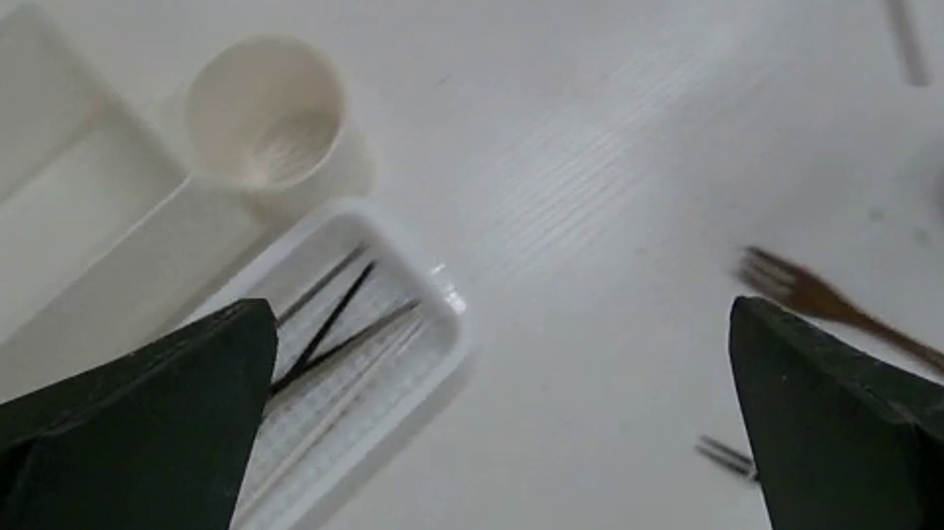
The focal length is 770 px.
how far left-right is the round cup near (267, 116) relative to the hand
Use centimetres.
13.2cm left, more or less.
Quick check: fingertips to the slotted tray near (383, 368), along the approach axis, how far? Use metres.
Around 0.114m forward.
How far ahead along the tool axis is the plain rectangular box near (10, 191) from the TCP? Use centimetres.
That'd be 19.6cm.
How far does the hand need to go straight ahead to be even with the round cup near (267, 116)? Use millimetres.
Still 226mm.
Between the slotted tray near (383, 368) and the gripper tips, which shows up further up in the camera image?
In the camera image, the gripper tips appear further up.
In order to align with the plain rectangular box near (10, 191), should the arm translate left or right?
Going by the photo, left.
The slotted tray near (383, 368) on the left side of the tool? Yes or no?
yes
